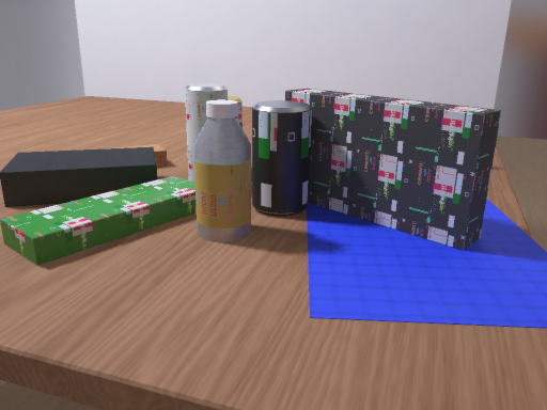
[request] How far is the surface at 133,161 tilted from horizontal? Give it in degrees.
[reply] Approx. 2 deg
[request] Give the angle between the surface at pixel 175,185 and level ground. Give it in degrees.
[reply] Approx. 0 deg
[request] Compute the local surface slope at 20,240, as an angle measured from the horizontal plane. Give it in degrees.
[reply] Approx. 90 deg
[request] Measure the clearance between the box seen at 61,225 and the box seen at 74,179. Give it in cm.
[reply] Approx. 0.9 centimetres
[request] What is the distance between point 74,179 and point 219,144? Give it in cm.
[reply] Approx. 22.6 centimetres
